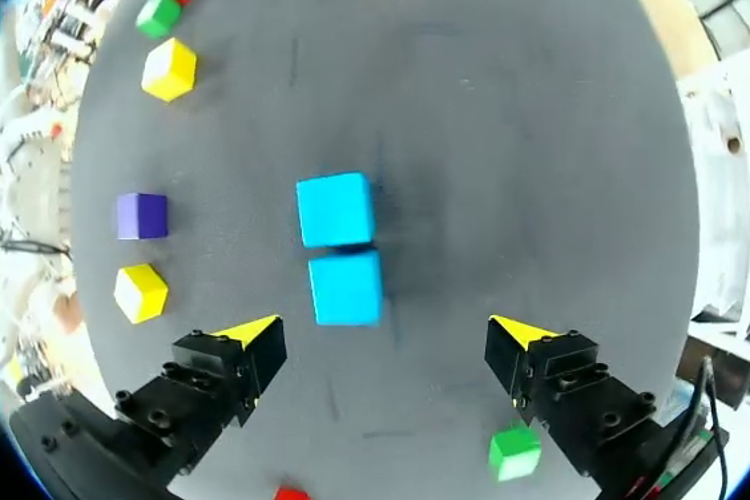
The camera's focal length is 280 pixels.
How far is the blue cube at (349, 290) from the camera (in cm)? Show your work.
Actual size ≈ 3.1 cm
Endpoints: (313, 295), (381, 286)
Size in the image = √((381 - 313)² + (295 - 286)²) = 69 px
Distance = focal length × actual size / size in the image = 280 × 3.1 / 69 = 12.6 cm
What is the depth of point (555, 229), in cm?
14.5
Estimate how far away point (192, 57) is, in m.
0.140
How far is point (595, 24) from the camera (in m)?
0.137
